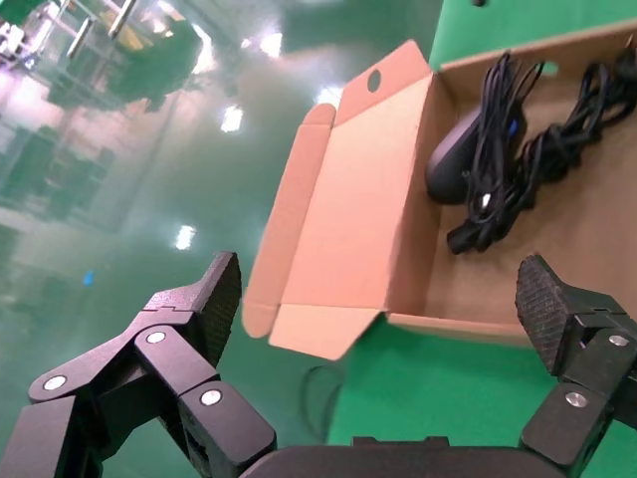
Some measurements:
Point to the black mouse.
(452, 158)
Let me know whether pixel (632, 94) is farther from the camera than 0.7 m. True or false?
False
